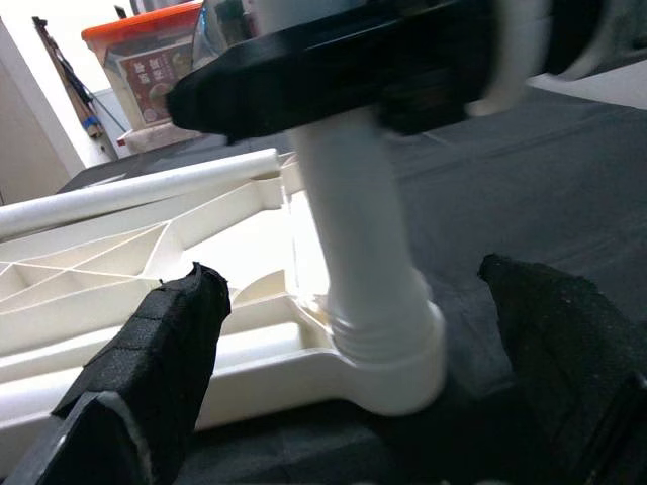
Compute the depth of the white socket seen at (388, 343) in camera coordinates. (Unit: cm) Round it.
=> Around 18 cm.
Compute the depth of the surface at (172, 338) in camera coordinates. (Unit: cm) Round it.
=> Around 7 cm.
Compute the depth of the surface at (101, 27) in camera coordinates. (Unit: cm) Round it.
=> Around 104 cm.
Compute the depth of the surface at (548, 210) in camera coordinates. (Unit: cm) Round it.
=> Around 31 cm.
